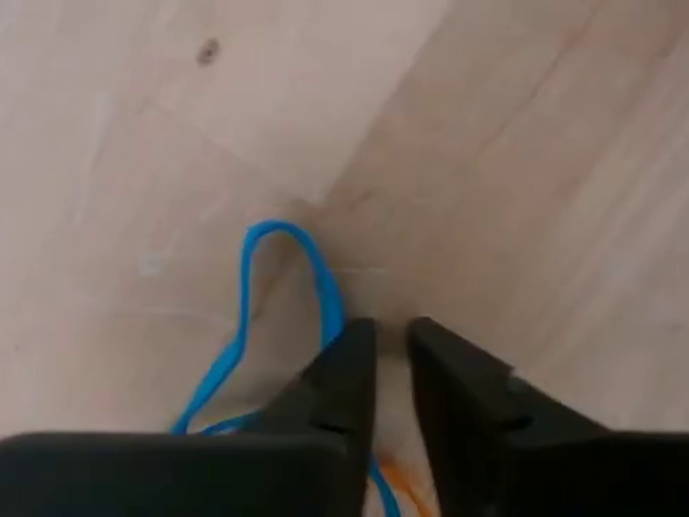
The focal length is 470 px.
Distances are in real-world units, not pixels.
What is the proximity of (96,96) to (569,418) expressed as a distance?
10.1cm

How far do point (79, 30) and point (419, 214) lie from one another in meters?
0.077

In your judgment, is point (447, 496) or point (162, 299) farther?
point (162, 299)

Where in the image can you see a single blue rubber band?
(293, 310)

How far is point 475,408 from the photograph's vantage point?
65 millimetres

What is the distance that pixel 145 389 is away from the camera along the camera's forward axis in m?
0.103

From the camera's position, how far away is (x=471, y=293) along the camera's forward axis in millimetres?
102

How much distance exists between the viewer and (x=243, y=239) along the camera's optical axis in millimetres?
98

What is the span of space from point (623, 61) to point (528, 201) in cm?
3.4

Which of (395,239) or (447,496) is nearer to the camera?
(447,496)

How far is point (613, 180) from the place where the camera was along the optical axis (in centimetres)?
9.9

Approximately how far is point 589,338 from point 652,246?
2.4 centimetres

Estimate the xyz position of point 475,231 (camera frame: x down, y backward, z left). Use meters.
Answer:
(-0.006, -0.100, -0.028)

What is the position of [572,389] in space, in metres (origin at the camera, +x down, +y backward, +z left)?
(0.030, -0.106, -0.052)

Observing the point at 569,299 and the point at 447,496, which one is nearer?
the point at 447,496

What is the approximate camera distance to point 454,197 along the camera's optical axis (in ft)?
0.323

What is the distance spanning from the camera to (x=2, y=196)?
9.6 centimetres

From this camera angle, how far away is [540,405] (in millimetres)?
65
